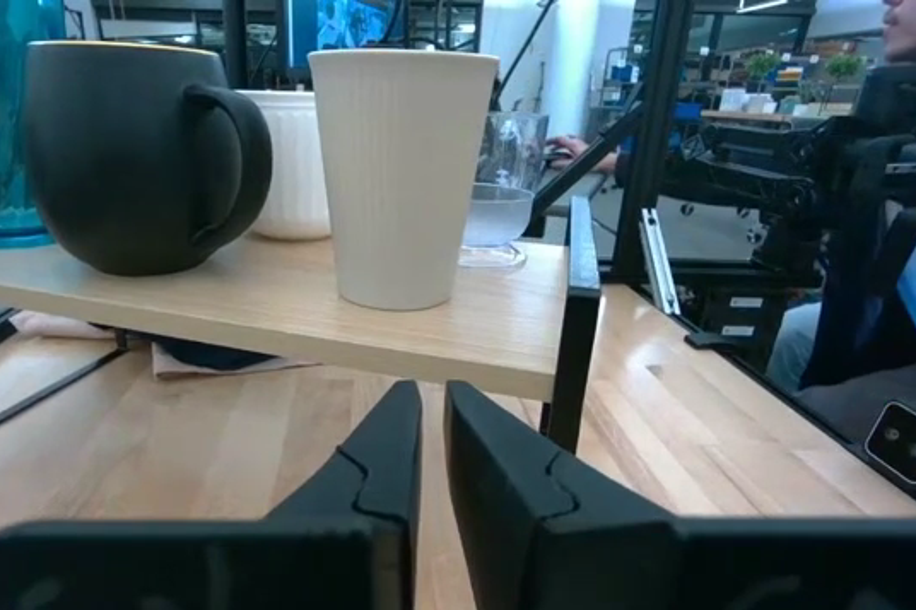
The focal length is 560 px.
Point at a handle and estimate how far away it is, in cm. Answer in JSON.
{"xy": [209, 96], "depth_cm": 24.4}
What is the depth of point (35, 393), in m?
0.461
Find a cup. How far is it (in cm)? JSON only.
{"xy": [402, 99], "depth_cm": 20.8}
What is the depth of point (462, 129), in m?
0.221
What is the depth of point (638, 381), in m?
0.516
